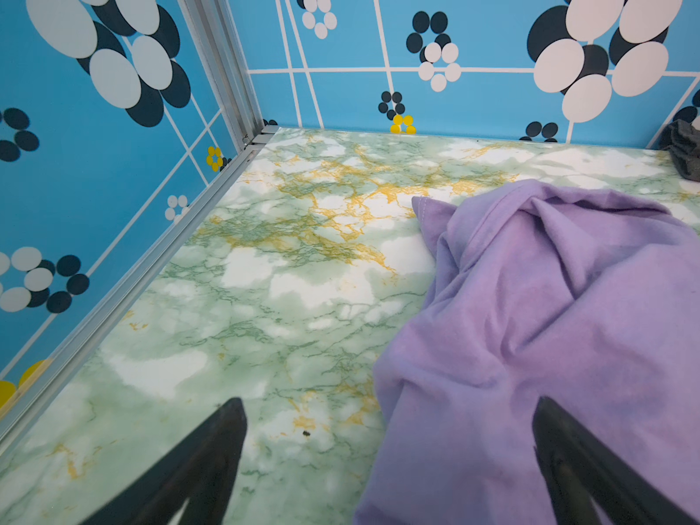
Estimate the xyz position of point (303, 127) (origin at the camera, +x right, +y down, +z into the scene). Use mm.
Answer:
(-70, -201, 463)

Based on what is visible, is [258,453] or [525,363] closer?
[525,363]

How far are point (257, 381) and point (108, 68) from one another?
0.31 m

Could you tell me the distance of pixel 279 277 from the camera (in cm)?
25.4

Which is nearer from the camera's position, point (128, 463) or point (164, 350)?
point (128, 463)

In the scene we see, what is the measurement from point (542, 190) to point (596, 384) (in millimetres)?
102

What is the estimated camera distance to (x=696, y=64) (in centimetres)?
27.7

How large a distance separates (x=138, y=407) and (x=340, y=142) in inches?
12.45

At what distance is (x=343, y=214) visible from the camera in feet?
0.97

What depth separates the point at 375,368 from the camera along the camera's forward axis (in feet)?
0.51

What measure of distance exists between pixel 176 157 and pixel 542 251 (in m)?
0.41

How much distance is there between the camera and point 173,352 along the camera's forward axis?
223mm

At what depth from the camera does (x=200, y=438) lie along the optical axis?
0.08m

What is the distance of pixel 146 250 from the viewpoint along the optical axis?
14.15 inches

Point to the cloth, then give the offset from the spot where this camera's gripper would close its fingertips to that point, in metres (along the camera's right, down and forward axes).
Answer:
(562, 340), offset (0.093, -0.009, 0.038)

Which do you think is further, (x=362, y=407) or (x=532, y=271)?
(x=362, y=407)

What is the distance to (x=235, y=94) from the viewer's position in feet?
1.39

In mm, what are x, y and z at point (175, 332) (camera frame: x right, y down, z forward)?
(-124, 46, 233)
